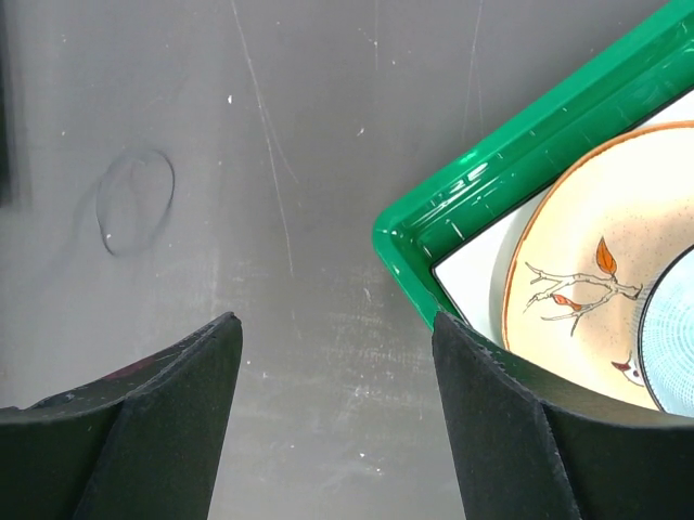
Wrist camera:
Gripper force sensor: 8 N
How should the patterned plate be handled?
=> Gently, gripping it by the rim
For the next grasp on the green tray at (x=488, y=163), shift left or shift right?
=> Going by the photo, right.
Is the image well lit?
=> Yes, bright with some reflections
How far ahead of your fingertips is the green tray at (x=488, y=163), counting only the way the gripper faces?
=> Roughly 0.122 meters ahead of the tips.
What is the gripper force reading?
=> The gripper force sensor reads 8 N.
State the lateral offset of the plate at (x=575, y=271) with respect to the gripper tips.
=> That's 0.144 meters to the right.
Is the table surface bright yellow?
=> No, it's grey
